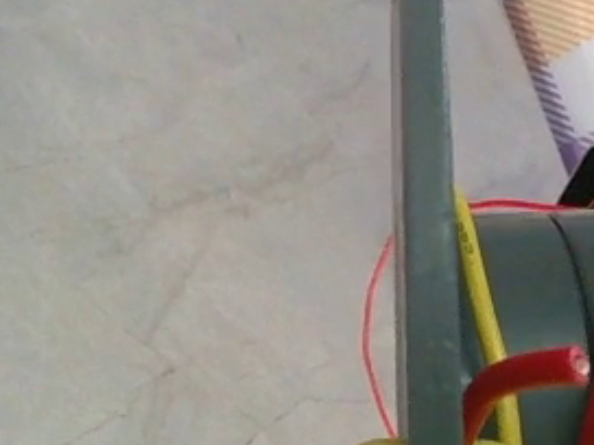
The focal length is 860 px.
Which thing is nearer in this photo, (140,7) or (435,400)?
(435,400)

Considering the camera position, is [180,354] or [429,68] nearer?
[429,68]

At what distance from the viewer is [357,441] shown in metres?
0.482

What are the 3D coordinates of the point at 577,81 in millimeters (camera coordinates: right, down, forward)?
(292, -146, 857)

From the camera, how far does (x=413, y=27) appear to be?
0.068 metres

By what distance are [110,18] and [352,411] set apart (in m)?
0.253

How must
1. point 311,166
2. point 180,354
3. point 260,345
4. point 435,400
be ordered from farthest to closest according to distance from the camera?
point 311,166
point 260,345
point 180,354
point 435,400

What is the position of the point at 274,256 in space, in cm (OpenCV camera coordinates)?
(-1.1, 1.9, 49.2)

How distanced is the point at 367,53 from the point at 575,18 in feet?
1.106

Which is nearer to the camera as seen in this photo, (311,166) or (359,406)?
(359,406)

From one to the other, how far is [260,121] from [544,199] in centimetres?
32.2

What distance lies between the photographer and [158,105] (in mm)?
475

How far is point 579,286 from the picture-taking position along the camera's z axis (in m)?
0.134

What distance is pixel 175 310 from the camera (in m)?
0.435

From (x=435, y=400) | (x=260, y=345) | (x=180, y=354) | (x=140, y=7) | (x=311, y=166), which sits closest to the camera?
(x=435, y=400)

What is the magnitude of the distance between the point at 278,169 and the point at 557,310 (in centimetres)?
39.6

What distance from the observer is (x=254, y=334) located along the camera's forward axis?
0.463 m

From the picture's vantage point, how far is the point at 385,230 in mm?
568

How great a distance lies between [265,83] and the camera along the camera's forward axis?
21.26 inches

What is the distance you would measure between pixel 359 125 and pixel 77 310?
10.06 inches

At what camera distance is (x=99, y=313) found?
40.8cm

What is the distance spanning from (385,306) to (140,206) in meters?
0.174

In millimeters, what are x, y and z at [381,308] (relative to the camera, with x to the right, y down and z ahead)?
(53, 53, 536)
